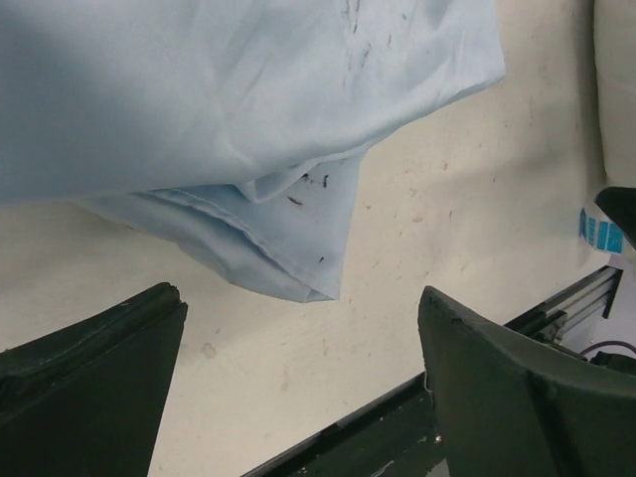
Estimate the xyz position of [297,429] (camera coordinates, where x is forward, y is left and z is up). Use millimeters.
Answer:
(307, 15, -138)

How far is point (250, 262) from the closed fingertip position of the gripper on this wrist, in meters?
0.033

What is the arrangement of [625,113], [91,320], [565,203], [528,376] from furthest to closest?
[565,203] → [625,113] → [91,320] → [528,376]

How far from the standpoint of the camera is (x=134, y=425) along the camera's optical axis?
10.9 centimetres

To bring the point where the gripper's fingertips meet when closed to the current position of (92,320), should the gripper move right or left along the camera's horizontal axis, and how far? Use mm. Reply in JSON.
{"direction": "left", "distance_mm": 48}

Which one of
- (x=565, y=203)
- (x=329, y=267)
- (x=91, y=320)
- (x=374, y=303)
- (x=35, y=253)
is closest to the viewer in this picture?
(x=91, y=320)

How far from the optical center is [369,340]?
12.96 inches

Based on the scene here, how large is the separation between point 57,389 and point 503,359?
8.4 centimetres

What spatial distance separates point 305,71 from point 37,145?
97mm

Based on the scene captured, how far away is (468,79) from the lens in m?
0.261

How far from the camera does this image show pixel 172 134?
13.4 centimetres

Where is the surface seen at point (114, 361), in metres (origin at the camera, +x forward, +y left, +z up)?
(0.098, 0.047, -0.029)

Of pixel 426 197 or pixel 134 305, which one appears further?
pixel 426 197

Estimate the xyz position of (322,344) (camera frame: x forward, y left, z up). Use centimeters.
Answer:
(29.6, -0.3, -7.3)

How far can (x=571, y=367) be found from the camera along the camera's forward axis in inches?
3.12

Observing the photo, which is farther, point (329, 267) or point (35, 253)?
point (329, 267)

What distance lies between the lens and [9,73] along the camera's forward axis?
0.331 ft

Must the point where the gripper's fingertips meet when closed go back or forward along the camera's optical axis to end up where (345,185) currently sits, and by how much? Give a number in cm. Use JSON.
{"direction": "forward", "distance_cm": 5.6}

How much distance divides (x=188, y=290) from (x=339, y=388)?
16.2 centimetres

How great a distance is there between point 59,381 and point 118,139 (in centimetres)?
7.4

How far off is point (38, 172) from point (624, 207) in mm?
327

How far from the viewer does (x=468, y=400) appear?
0.323 feet

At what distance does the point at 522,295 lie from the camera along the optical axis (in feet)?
1.618

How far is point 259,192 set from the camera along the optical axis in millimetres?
174

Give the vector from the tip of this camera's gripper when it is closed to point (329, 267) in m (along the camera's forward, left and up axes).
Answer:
(0.052, -0.013, 0.005)

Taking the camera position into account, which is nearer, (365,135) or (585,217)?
(365,135)

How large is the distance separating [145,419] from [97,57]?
0.099 meters
